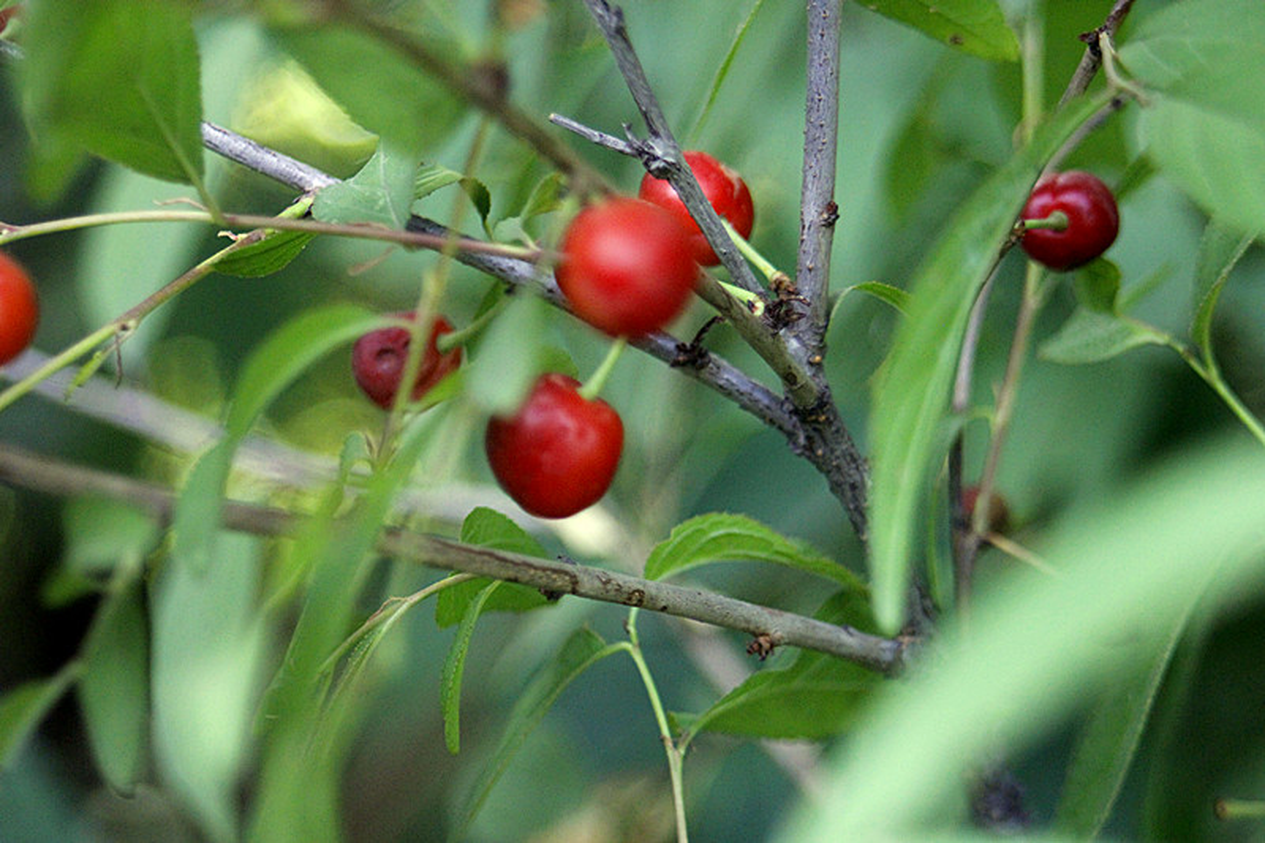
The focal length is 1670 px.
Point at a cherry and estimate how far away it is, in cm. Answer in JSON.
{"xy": [555, 448], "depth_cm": 17.1}
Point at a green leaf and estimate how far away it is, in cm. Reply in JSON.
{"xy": [936, 359], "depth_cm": 13.5}
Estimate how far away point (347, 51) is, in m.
0.13
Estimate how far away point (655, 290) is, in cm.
14.0
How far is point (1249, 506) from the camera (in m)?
0.12
